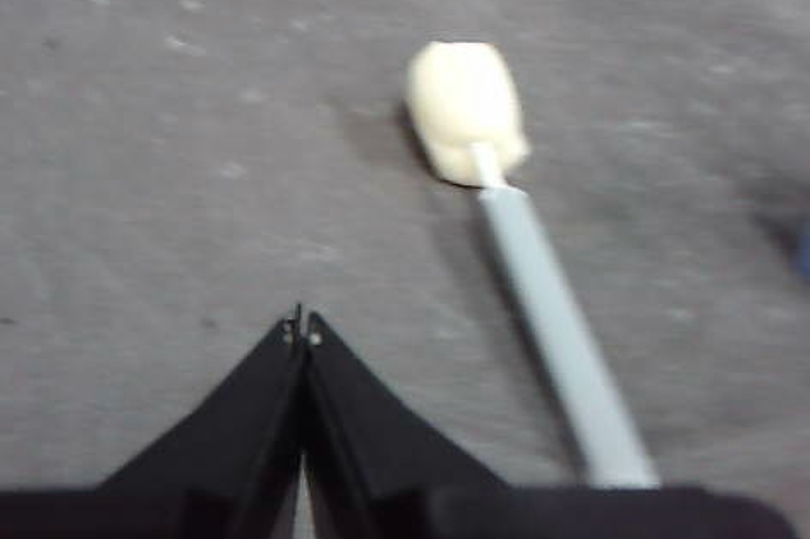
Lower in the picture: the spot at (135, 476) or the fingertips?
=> In the picture, the spot at (135, 476) appears lower than the fingertips.
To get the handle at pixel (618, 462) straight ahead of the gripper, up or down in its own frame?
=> You'd move down.
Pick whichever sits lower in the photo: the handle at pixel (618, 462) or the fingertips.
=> The handle at pixel (618, 462) is lower in the photo.
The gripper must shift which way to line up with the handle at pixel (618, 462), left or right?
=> Right!
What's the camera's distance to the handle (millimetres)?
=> It's about 255 mm away.
